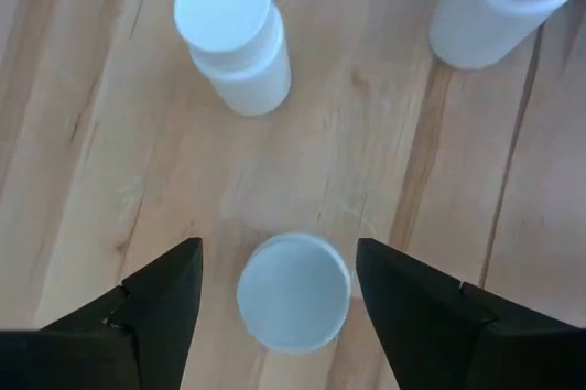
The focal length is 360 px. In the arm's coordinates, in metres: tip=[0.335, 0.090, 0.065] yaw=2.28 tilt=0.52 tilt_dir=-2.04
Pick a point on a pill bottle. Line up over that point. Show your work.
Pill bottle: at (293, 292)
Where the gripper would land: (289, 256)
Error right in the image ≈ 0.002 m
Error up in the image ≈ -0.011 m
Image right, in the arm's axes = (cos(yaw), sin(yaw)) = (cos(2.28), sin(2.28)) = (-0.651, 0.759)
Image up, in the arm's axes = (-sin(yaw), cos(yaw)) = (-0.759, -0.651)
Move = error right * image right + error up * image up = 0.002 * (-0.651, 0.759) + (-0.011) * (-0.759, -0.651) = (0.007, 0.009) m
New position = tip + move = (0.335, 0.090) + (0.007, 0.009) = (0.342, 0.099) m
Distance to move = sqrt(0.007^2 + 0.009^2) = 0.011 m
Lined up before the move (within 0.02 m)? 0.011 < 0.02, so yes
